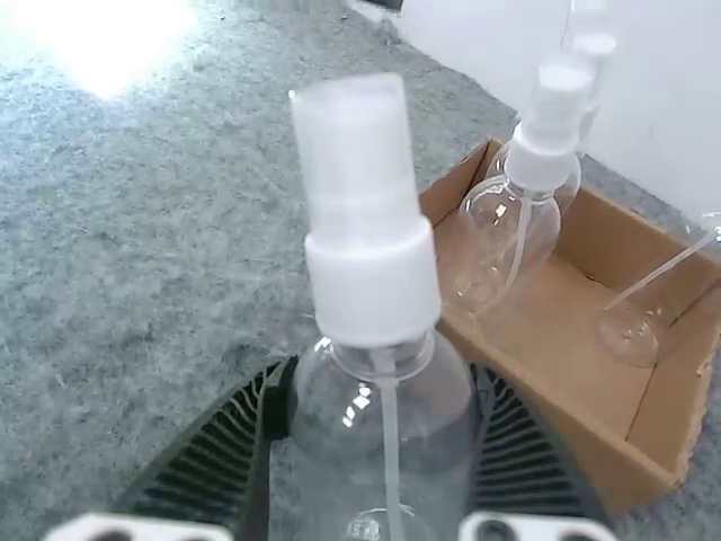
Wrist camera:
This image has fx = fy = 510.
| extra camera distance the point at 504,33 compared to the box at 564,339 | 0.203 m |
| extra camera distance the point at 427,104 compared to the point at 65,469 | 0.299 m |
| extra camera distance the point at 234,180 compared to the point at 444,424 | 0.264 m |
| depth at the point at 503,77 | 0.549 m |
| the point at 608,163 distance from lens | 0.503 m |
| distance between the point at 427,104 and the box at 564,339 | 0.295 m |
